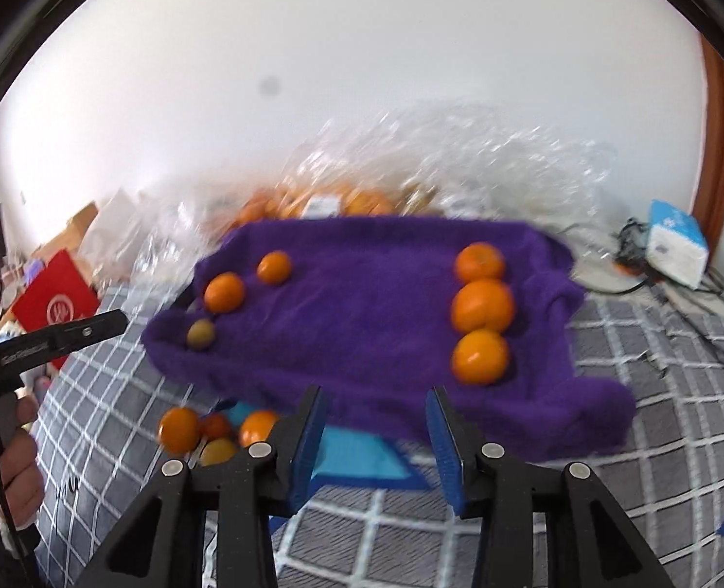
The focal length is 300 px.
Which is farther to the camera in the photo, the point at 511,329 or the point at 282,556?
the point at 511,329

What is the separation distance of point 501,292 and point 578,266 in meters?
0.154

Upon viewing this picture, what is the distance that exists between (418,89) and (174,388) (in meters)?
0.453

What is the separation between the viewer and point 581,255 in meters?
0.265

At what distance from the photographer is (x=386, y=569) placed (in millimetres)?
101

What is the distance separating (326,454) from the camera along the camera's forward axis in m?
0.160

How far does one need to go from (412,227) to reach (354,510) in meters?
0.254

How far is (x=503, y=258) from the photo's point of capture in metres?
0.261

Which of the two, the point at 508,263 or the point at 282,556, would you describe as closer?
the point at 282,556

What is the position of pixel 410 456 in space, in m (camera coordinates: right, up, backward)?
(0.027, -0.092, -0.151)

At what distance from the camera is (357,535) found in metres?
0.119

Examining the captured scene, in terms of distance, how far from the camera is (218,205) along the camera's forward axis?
0.382 m

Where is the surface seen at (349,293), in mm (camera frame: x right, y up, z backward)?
(-11, 0, -265)

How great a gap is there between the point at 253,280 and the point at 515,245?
268mm

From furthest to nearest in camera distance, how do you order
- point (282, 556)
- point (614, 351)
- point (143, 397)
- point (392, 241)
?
point (392, 241) → point (143, 397) → point (614, 351) → point (282, 556)

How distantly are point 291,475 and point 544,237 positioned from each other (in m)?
0.284

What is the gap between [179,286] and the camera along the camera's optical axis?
0.325 m

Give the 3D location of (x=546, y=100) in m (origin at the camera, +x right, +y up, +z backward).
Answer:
(0.246, 0.274, -0.289)

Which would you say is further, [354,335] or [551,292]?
[354,335]

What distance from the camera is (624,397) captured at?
4.51 inches

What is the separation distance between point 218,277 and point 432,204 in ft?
0.785

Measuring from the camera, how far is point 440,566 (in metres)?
0.098

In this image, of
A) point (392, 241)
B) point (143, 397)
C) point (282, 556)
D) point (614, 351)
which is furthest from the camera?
point (392, 241)
